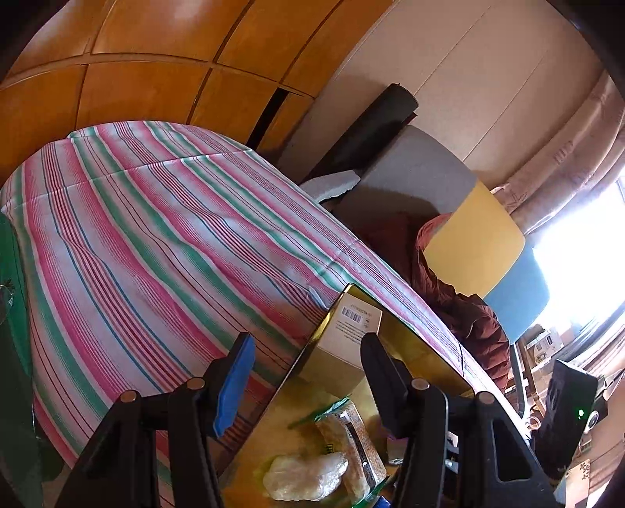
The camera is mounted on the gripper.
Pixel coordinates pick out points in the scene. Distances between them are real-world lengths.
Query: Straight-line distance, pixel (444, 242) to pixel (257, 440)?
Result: In the real scene, pixel (444, 242) and pixel (257, 440) are separated by 0.969 m, point to point.
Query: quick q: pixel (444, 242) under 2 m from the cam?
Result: yes
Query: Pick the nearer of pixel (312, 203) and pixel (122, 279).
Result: When pixel (312, 203) and pixel (122, 279) are compared by distance to the camera, the closer is pixel (122, 279).
